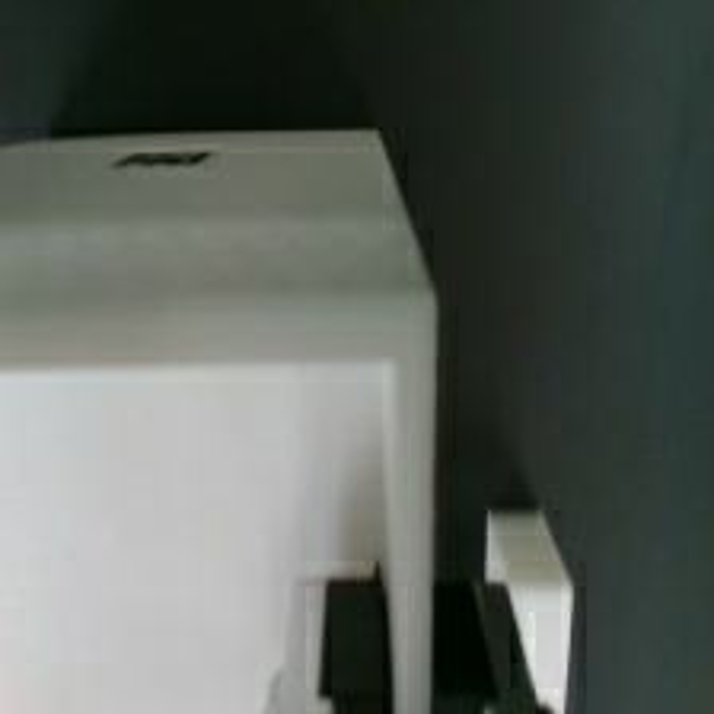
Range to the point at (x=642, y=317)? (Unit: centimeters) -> approx. 17.8 cm
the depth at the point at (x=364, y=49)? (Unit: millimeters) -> approx. 164 mm
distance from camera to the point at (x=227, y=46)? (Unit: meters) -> approx. 0.164 m
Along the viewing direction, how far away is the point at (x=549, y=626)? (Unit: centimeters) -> approx. 16.4 cm
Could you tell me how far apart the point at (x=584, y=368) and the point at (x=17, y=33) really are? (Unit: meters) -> approx. 0.202 m
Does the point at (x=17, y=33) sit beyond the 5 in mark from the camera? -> yep
